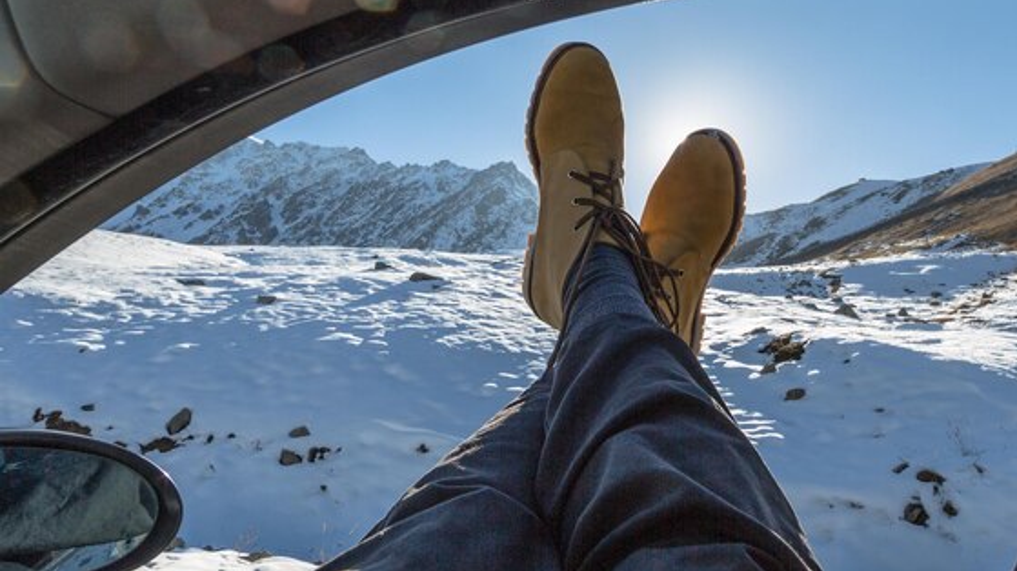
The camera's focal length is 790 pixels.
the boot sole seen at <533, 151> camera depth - 0.814 metres
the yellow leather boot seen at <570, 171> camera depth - 0.748 metres
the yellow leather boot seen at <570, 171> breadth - 0.090 metres
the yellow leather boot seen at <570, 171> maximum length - 0.274 metres
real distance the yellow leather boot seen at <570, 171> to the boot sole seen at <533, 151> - 0.081 metres
